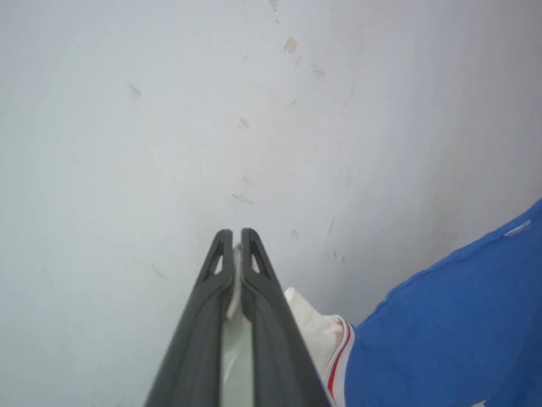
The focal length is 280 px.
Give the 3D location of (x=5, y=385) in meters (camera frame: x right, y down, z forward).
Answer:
(-0.354, 0.245, 0.331)

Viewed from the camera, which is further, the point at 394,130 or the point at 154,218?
the point at 394,130

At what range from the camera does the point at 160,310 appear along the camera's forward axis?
366mm

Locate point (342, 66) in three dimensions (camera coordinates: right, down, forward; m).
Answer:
(0.093, -0.179, 0.369)

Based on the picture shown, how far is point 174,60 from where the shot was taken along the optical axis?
303 millimetres

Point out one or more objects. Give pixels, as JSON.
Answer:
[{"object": "white sleeve", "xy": [315, 328]}]

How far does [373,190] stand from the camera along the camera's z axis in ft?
1.403

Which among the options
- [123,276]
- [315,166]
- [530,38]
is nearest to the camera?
[123,276]

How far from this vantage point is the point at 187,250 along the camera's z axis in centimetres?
35.7

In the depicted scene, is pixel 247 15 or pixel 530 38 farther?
pixel 530 38

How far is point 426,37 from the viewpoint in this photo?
15.37 inches

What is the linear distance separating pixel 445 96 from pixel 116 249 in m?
0.508

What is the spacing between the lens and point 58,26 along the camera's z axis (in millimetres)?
259

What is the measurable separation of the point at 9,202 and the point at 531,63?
30.79 inches

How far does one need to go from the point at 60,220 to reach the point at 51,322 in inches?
5.29

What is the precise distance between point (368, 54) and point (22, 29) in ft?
1.325

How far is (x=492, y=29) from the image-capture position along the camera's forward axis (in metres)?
0.421

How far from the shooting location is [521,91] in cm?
47.5
